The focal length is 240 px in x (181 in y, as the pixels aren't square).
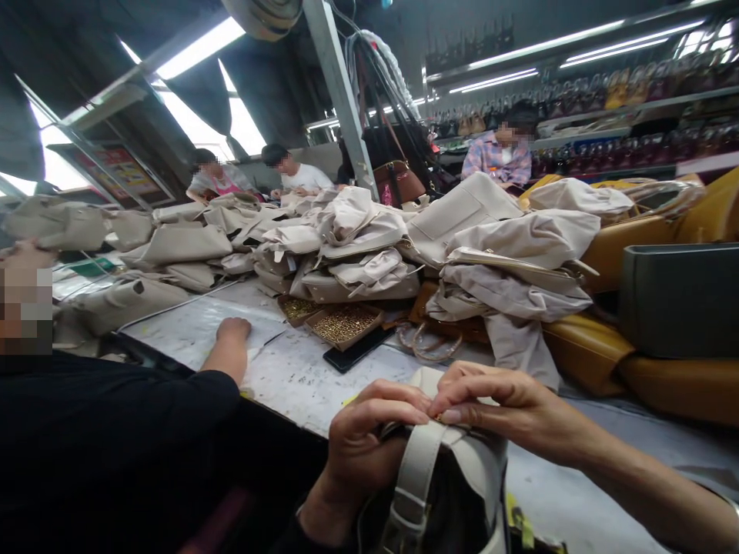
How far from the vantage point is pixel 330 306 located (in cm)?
68.0

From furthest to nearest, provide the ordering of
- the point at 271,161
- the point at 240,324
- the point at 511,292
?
the point at 271,161 > the point at 240,324 > the point at 511,292

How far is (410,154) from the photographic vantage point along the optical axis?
82.9 centimetres

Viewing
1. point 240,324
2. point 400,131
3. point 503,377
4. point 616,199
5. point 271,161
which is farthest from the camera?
point 271,161

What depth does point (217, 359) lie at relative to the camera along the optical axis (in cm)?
54.2

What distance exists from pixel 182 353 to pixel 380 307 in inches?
22.16

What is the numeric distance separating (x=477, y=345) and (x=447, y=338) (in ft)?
0.198

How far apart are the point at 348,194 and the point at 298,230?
20.1 cm

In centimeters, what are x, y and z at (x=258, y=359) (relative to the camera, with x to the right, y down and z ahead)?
(-26.5, 26.1, 58.7)

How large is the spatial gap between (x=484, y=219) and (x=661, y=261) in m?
0.291

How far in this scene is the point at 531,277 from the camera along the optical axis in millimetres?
366

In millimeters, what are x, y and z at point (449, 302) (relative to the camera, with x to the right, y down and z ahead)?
(149, 63, 444)

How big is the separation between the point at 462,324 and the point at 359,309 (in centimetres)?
27.8

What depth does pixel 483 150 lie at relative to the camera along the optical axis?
1.536 m

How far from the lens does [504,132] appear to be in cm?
140.7

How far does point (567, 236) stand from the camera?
433 mm

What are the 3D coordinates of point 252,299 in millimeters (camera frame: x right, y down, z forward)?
(-408, 104, 855)

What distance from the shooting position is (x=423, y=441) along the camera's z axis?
0.183 m

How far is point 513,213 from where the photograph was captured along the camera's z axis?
1.774 ft

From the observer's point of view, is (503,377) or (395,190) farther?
(395,190)

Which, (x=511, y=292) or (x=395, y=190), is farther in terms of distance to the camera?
(x=395, y=190)

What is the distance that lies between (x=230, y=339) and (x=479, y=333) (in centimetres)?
56.7
